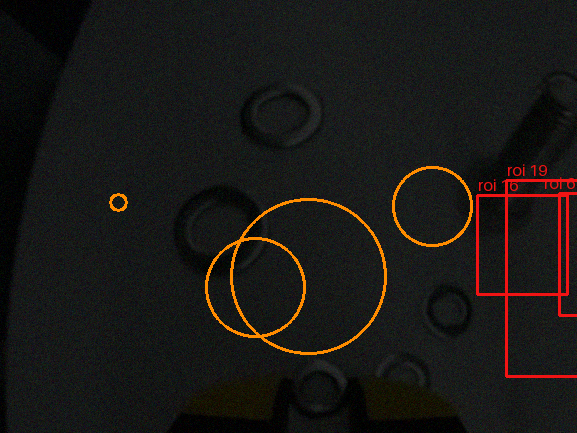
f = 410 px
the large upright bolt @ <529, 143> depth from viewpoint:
0.109 meters
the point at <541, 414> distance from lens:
0.112 meters
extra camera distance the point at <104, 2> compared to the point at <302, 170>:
0.070 meters
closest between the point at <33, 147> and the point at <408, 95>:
the point at <408, 95>
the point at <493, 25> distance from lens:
0.205 meters
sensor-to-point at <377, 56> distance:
0.191 meters
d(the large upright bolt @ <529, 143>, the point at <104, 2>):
0.265 meters
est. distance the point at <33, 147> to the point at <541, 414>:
0.284 meters
